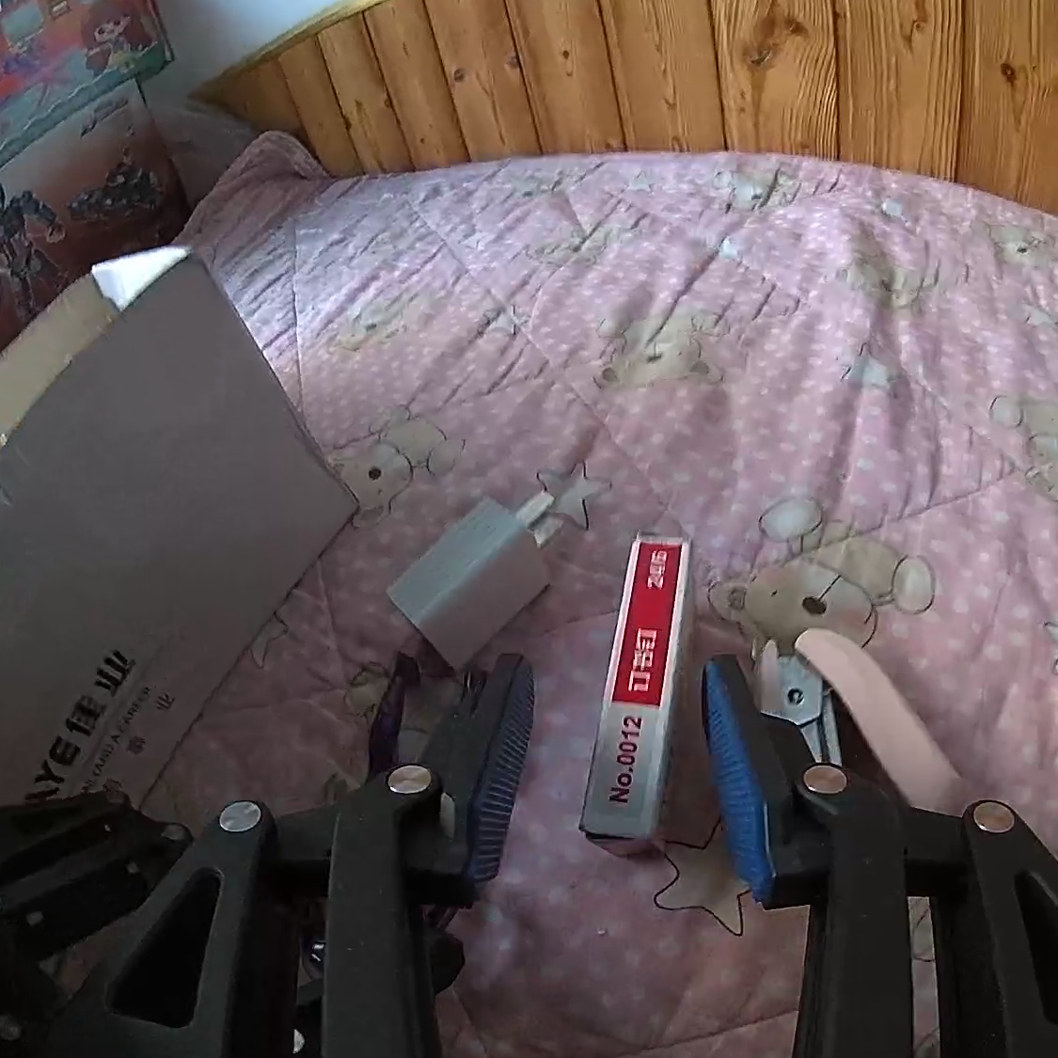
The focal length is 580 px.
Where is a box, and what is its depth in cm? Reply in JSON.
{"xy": [628, 767], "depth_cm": 10.6}
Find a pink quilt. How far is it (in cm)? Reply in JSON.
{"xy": [932, 423], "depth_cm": 19.1}
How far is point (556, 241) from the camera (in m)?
0.328
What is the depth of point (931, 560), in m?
0.158
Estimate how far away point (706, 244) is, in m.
0.295
